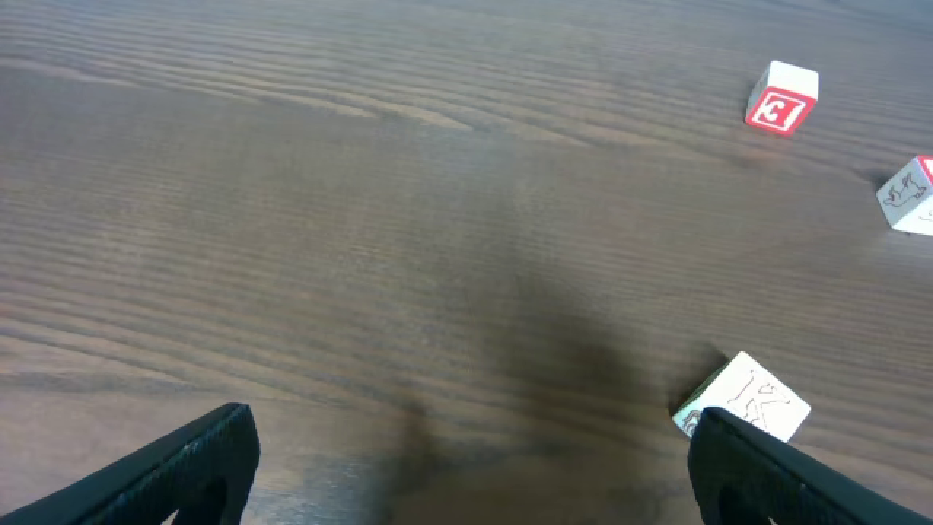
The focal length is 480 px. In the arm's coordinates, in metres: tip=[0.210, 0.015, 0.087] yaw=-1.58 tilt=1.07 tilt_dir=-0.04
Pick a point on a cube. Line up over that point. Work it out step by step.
Cube: pixel (906, 201)
Where the gripper would land: (451, 506)
Offset right in the image ≈ 0.246 m
Offset up in the image ≈ 0.150 m
Image right, in the arm's axes = (cos(yaw), sin(yaw)) = (cos(-1.58), sin(-1.58)) = (-0.009, -1.000)
Image up, in the arm's axes = (-sin(yaw), cos(yaw)) = (1.000, -0.009)
Move = offset right · image right + offset up · image up = 0.246 · (-0.009, -1.000) + 0.150 · (1.000, -0.009) = (0.148, -0.247) m
Target = tip + move = (0.210, 0.015) + (0.148, -0.247) = (0.358, -0.232) m
Length of the move = √(0.148² + (-0.247)²) = 0.288 m
Lined up before the move (within 0.02 m)? 0.288 ≥ 0.02, so no
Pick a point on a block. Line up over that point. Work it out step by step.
Block: pixel (782, 101)
Where the gripper would land: (451, 506)
Offset right in the image ≈ 0.199 m
Offset up in the image ≈ 0.225 m
Image right, in the arm's axes = (cos(yaw), sin(yaw)) = (cos(-1.58), sin(-1.58)) = (-0.009, -1.000)
Image up, in the arm's axes = (-sin(yaw), cos(yaw)) = (1.000, -0.009)
Move = offset right · image right + offset up · image up = 0.199 · (-0.009, -1.000) + 0.225 · (1.000, -0.009) = (0.223, -0.201) m
Target = tip + move = (0.210, 0.015) + (0.223, -0.201) = (0.433, -0.186) m
Length of the move = √(0.223² + (-0.201)²) = 0.300 m
Lined up before the move (within 0.02 m)? 0.300 ≥ 0.02, so no
